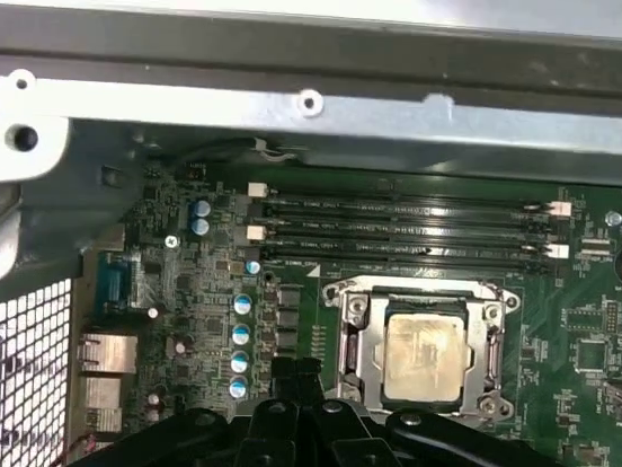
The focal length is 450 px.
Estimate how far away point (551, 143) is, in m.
0.079
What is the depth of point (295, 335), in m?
0.221
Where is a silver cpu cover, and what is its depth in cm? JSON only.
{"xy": [420, 340], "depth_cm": 22.0}
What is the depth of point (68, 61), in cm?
7.7
